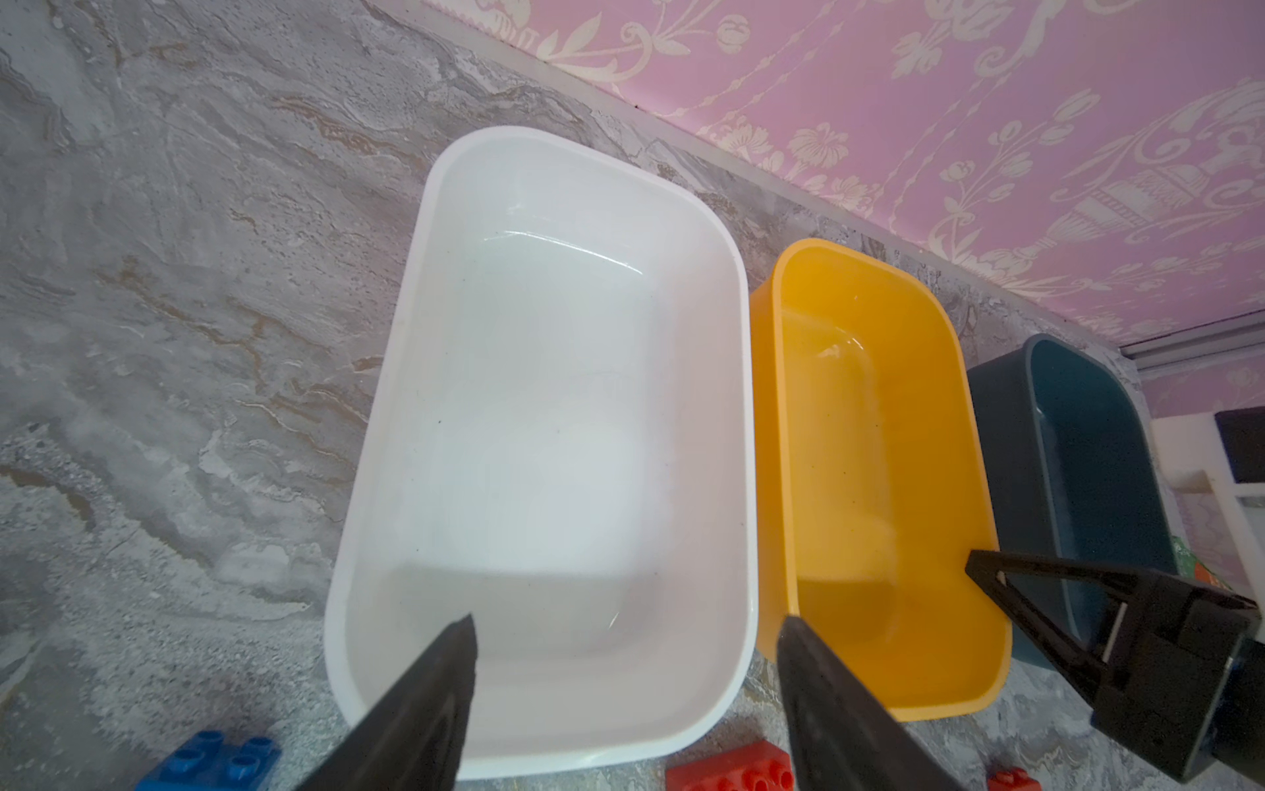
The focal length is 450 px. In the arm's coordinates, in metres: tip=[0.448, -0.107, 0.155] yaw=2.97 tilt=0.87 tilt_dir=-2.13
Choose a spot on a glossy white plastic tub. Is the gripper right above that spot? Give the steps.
Glossy white plastic tub: at (551, 506)
Spot straight below the gripper: (506, 591)
Offset right in the picture: about 0.020 m
Offset up in the picture: about 0.038 m
Picture right, in the arm's axes = (cos(yaw), sin(yaw)) = (cos(2.97), sin(2.97)) = (-0.985, 0.171)
Picture up, in the arm's axes = (-sin(yaw), cos(yaw)) = (-0.171, -0.985)
Move = offset right * picture right + offset up * picture up = 0.020 * (-0.985, 0.171) + 0.038 * (-0.171, -0.985) = (-0.026, -0.034) m
New position = tip + move = (0.448, -0.107) + (-0.026, -0.034) = (0.422, -0.141) m
Distance to move = sqrt((-0.026)^2 + (-0.034)^2) = 0.043 m
Lined up (within 0.02 m)? 0.043 >= 0.02, so no
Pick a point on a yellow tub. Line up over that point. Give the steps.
Yellow tub: at (871, 490)
Spot straight below the gripper: (506, 591)
Offset right in the picture: about 0.256 m
Offset up in the picture: about 0.052 m
Picture right, in the arm's axes = (cos(yaw), sin(yaw)) = (cos(2.97), sin(2.97)) = (-0.985, 0.171)
Picture up, in the arm's axes = (-sin(yaw), cos(yaw)) = (-0.171, -0.985)
Move = offset right * picture right + offset up * picture up = 0.256 * (-0.985, 0.171) + 0.052 * (-0.171, -0.985) = (-0.261, -0.007) m
New position = tip + move = (0.448, -0.107) + (-0.261, -0.007) = (0.187, -0.114) m
Distance to move = sqrt((-0.261)^2 + (-0.007)^2) = 0.261 m
Lined up to begin with (within 0.02 m)? 0.261 >= 0.02, so no
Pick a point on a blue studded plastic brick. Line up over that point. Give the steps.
Blue studded plastic brick: at (208, 764)
Spot straight below the gripper: (506, 591)
Offset right in the picture: about -0.099 m
Offset up in the picture: about -0.046 m
Picture right, in the arm's axes = (cos(yaw), sin(yaw)) = (cos(2.97), sin(2.97)) = (-0.985, 0.171)
Picture up, in the arm's axes = (-sin(yaw), cos(yaw)) = (-0.171, -0.985)
Move = offset right * picture right + offset up * picture up = -0.099 * (-0.985, 0.171) + (-0.046) * (-0.171, -0.985) = (0.105, 0.028) m
New position = tip + move = (0.448, -0.107) + (0.105, 0.028) = (0.553, -0.079) m
Distance to move = sqrt(0.105^2 + 0.028^2) = 0.109 m
Lined up to begin with (within 0.02 m)? 0.109 >= 0.02, so no
